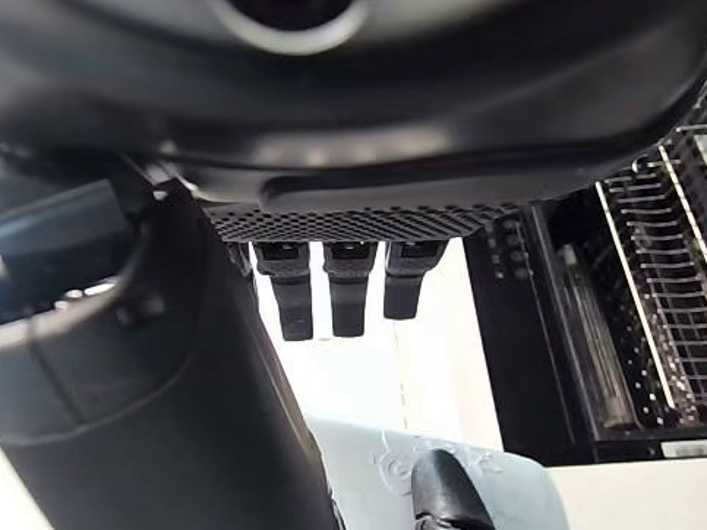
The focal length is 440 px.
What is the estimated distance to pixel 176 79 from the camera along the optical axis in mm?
48

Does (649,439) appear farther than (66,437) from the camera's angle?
Yes

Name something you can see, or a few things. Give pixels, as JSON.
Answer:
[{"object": "cup", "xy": [520, 511]}]

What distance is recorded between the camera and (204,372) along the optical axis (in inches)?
2.18

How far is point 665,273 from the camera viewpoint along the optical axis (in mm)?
571

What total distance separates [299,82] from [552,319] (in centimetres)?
53.7

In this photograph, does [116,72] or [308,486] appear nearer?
[116,72]

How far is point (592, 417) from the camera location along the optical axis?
1.547 feet

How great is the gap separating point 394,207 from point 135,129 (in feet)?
0.132

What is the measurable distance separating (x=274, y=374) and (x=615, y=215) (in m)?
0.645

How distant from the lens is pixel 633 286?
559 mm

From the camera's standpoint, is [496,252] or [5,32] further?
[496,252]

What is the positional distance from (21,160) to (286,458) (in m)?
0.054

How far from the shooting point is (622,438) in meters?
0.463

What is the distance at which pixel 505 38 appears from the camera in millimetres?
50

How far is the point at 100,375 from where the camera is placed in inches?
1.88

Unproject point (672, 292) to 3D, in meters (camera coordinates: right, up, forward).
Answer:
(0.386, -0.034, 0.560)

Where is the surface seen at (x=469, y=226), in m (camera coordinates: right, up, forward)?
(0.023, 0.008, 0.091)
